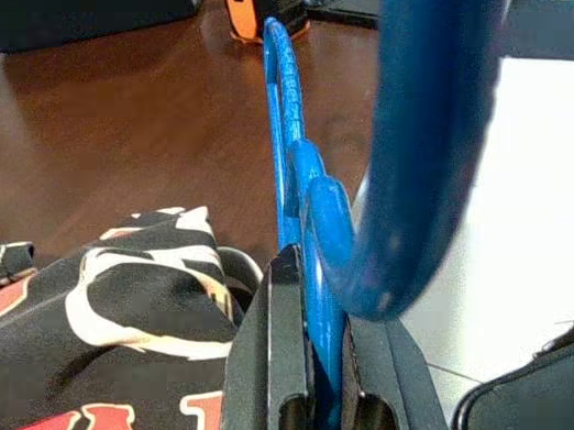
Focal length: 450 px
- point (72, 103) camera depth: 43.1 centimetres
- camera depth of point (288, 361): 7.0 centimetres
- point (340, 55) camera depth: 40.7 centimetres
